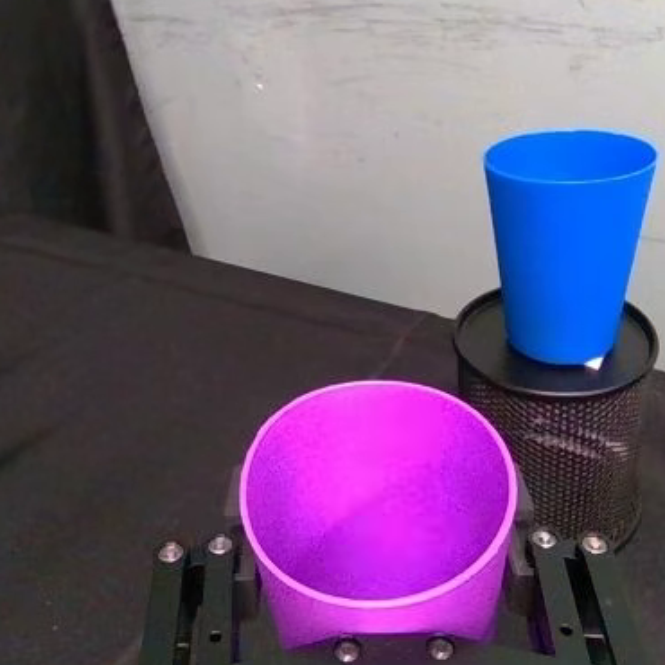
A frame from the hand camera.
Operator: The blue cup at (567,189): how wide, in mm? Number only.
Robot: 50
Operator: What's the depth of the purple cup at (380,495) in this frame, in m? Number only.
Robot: 0.168
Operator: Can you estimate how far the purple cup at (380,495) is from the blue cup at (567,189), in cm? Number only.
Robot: 13.1
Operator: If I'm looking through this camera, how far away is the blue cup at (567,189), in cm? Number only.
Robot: 24.4
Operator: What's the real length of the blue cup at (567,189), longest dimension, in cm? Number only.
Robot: 9.7
